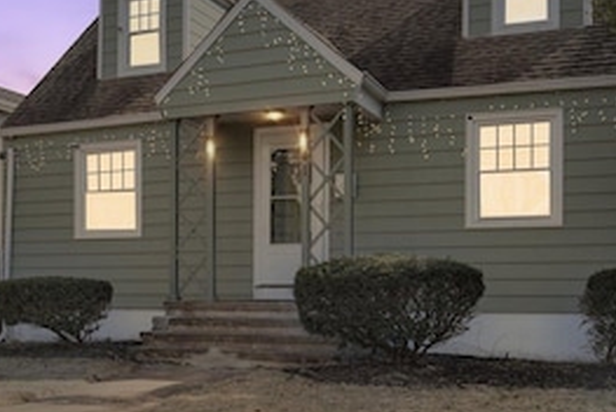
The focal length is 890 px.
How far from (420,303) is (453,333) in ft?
2.24

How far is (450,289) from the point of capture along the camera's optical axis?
9.64 metres

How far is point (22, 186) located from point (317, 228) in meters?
5.33

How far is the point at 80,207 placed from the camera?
46.8ft

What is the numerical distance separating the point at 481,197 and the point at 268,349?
3.52 meters

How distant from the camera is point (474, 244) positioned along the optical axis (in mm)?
11850

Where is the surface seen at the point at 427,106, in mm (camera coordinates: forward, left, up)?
(12104, -1605, 1350)

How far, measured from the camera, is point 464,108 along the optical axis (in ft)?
39.1

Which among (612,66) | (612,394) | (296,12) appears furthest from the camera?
(296,12)

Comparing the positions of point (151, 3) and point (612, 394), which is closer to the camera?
point (612, 394)

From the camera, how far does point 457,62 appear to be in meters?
12.2

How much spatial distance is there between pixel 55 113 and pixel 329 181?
5.11 meters

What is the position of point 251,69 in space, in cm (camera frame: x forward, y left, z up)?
(1175, 75, 182)

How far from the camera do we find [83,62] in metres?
15.5

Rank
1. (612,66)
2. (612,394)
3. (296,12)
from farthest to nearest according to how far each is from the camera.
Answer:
(296,12) → (612,66) → (612,394)

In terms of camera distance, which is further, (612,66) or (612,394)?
(612,66)

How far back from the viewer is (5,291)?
1266 cm

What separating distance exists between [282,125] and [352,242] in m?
2.13

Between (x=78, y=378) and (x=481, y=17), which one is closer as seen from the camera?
(x=78, y=378)

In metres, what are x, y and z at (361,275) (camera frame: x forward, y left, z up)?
(9.72, -0.57, -0.74)

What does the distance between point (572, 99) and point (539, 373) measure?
3703mm

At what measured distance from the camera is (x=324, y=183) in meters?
12.3

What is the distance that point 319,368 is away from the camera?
32.5 ft
